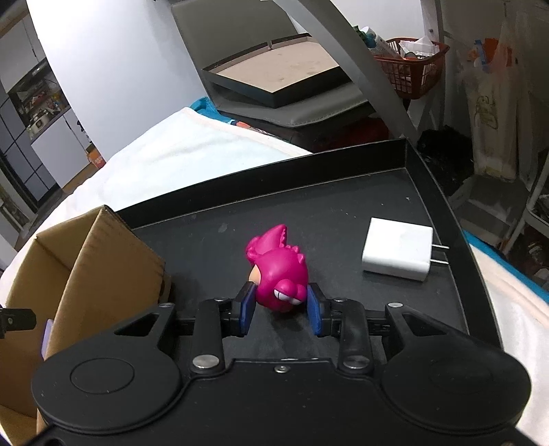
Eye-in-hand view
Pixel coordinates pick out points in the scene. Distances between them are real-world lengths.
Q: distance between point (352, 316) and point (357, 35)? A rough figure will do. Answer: roughly 33 cm
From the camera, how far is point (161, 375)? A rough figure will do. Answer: roughly 5 cm
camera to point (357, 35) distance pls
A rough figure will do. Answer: roughly 25 cm
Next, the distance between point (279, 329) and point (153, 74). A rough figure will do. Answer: roughly 151 cm
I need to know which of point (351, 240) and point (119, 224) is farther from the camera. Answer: point (351, 240)
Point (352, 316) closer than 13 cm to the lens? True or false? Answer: true
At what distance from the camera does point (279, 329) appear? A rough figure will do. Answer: roughly 16 cm
